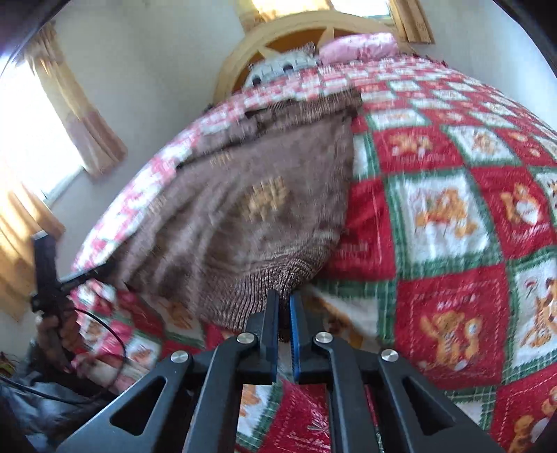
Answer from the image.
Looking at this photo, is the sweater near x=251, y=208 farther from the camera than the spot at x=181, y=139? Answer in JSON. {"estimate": false}
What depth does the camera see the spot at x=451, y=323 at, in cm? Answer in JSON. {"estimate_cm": 9}
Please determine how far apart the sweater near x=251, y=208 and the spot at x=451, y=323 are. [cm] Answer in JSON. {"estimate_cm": 20}
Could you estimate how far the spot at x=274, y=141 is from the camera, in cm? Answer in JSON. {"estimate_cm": 31}
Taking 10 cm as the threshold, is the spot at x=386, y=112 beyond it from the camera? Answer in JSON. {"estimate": true}
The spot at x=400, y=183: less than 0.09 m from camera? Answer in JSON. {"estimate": false}
